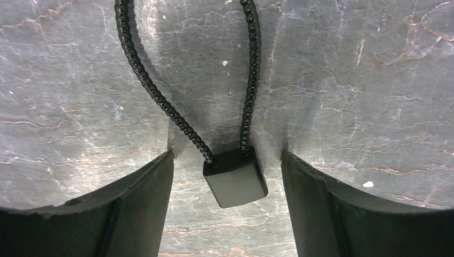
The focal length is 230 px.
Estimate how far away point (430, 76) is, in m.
0.118
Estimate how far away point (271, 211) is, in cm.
18.5
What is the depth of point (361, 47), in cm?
10.9
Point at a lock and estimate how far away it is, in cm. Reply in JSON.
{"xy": [235, 179], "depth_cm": 13.6}
